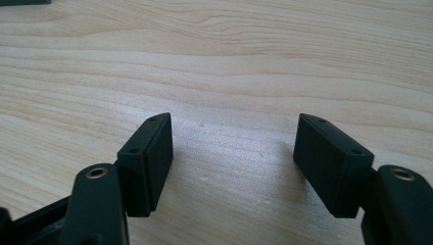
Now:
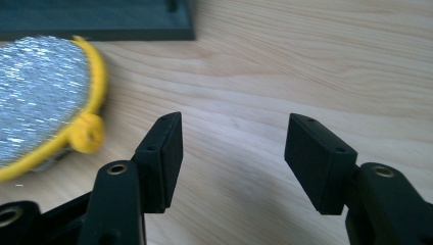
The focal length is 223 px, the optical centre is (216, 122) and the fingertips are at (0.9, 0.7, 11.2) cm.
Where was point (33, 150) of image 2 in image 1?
out of view
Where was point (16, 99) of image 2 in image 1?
out of view
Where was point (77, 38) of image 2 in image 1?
out of view
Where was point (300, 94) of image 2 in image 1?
[159, 44]
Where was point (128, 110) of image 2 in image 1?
out of view
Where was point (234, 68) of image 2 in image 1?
[90, 27]
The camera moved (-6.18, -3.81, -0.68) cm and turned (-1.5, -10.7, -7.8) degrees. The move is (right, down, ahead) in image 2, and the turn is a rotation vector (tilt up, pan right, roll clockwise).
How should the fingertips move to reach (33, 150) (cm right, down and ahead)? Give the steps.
Match in image 1: out of view, so can't triangulate
Estimated depth ≈ 12.6 cm
Right of the camera ≈ -10.5 cm
Down from the camera ≈ 1.6 cm
From the fingertips = (right, down, depth) − fingertips = (-10.5, 1.6, 12.6) − (0.9, 0.7, 11.2) = (-11.4, 0.9, 1.4) cm
Between the fingers? no
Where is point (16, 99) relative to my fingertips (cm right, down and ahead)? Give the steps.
Match in image 1: out of view, so can't triangulate
Estimated depth ≈ 14.0 cm
Right of the camera ≈ -12.7 cm
Down from the camera ≈ -1.4 cm
From the fingertips = (right, down, depth) − fingertips = (-12.7, -1.4, 14.0) − (0.9, 0.7, 11.2) = (-13.6, -2.1, 2.8) cm
Between the fingers? no
